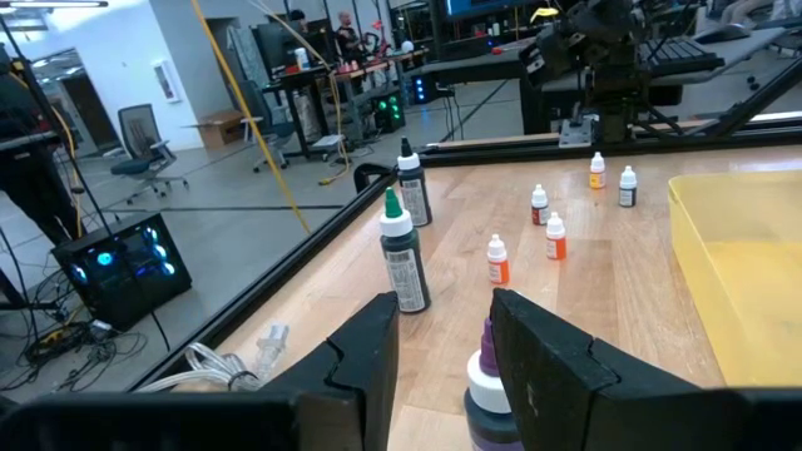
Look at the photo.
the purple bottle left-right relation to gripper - Right.
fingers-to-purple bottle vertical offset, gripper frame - 11.2 cm down.
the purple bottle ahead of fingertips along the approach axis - 6.9 cm.
